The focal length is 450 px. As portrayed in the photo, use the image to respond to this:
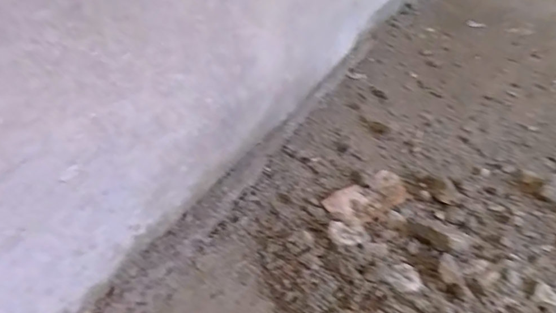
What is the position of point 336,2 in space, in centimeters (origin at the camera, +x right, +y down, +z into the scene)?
(13.8, -36.1, 106.3)

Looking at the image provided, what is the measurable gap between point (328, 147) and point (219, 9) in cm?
39.5

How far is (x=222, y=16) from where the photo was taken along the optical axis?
0.698 meters

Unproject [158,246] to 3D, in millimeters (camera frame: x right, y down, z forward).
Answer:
(-188, 141, 713)

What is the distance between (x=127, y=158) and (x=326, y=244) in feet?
1.077

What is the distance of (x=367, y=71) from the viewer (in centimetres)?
120.6

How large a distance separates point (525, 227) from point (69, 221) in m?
0.698

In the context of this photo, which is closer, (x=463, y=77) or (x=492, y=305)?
(x=492, y=305)

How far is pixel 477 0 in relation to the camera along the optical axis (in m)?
1.598

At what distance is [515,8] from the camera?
154.1 cm

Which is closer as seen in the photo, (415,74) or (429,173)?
(429,173)

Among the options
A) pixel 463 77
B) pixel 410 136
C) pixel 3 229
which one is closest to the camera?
pixel 3 229

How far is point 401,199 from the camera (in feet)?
2.680

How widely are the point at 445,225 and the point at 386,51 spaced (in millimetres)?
691

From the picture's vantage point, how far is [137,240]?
2.213 ft

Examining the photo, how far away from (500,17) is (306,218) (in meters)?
1.131

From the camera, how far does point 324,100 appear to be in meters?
1.088

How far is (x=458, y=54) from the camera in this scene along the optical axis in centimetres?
129.3

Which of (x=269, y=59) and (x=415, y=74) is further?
(x=415, y=74)

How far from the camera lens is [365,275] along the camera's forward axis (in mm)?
656

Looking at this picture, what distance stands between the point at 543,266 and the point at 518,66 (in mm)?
711

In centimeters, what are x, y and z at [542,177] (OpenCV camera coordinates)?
(48.5, 3.9, 83.2)

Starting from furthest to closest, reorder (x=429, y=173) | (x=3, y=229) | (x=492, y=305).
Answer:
(x=429, y=173) > (x=492, y=305) > (x=3, y=229)
